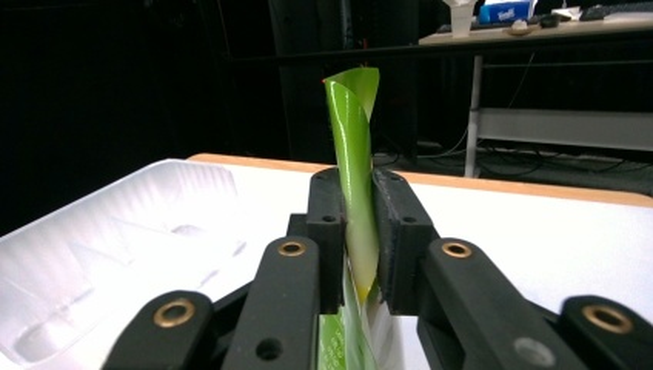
Between the spot at pixel (532, 167) and the container at (116, 232), how far is it?

1.89 metres.

What depth does the camera see the spot at pixel (612, 100) at?

1.37 metres.

If I'm looking through this camera, how far away is the container at (116, 232)?

0.38 metres.

In this photo, does the spot at pixel (587, 107) lie less than 1 metre from the point the shot was taken from?

No.

Give me the depth of the spot at pixel (589, 128).

1.33 metres.

Please tell me the depth of the spot at pixel (444, 147) as seen from the camera.

2.04 metres.

